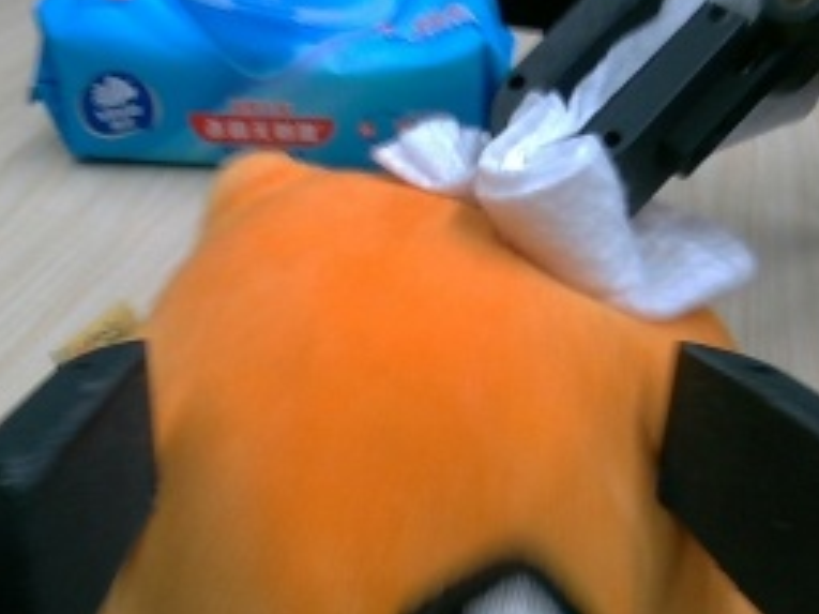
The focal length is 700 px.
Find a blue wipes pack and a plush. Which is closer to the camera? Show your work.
Blue wipes pack: at (236, 49), depth ≈ 27.8 cm
Plush: at (409, 400), depth ≈ 8.7 cm
Comparison: 8.7 < 27.8
Closer: plush
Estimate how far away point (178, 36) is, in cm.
28.0
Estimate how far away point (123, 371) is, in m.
0.08
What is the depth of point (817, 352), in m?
0.24
